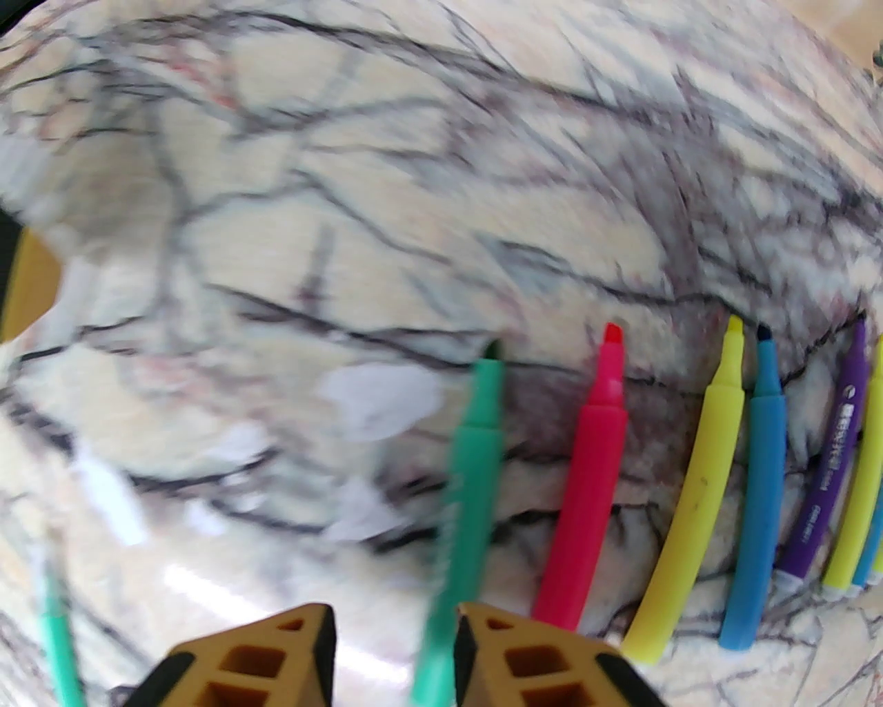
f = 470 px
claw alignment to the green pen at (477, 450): right 0.020 meters / up 0.005 meters
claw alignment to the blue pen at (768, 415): right 0.121 meters / up 0.015 meters
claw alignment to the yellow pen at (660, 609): right 0.080 meters / down 0.035 meters
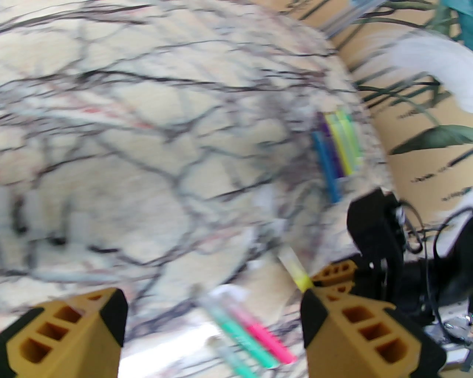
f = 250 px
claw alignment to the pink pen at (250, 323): right 0.041 meters / down 0.129 meters
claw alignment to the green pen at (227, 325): right 0.019 meters / down 0.118 meters
